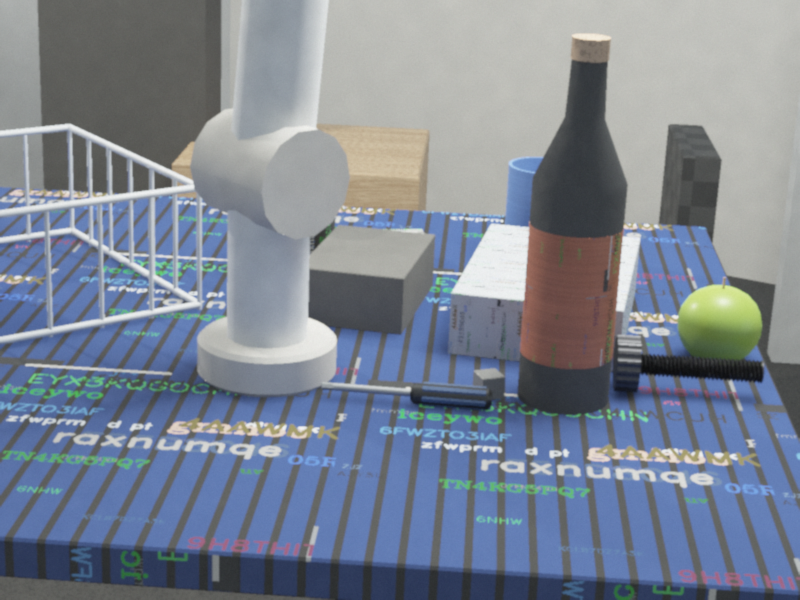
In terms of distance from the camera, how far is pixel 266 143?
47.55 inches

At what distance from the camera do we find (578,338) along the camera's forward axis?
1235mm

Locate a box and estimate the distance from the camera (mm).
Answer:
(370,278), 1407 mm

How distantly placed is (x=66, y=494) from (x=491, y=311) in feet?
1.426

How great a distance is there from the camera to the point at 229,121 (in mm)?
1254

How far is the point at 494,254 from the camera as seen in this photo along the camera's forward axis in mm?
1472

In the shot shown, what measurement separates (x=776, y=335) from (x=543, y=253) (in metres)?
2.602

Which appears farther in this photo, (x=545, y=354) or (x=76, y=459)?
(x=545, y=354)

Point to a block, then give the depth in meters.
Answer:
(490,381), 1.272 meters

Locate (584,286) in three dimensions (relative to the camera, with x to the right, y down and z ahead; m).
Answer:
(0.146, -0.011, 1.221)

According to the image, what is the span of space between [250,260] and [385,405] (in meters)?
0.161

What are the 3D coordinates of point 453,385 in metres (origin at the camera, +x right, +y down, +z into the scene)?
(0.044, 0.070, 1.257)

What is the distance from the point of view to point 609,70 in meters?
4.394

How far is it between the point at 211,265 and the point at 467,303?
1.141 ft

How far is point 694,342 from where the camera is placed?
4.453 feet

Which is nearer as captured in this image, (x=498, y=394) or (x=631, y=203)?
(x=498, y=394)

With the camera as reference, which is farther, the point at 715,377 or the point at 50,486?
the point at 715,377

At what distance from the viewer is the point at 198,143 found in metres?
1.258

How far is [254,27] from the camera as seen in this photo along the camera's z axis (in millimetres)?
1203
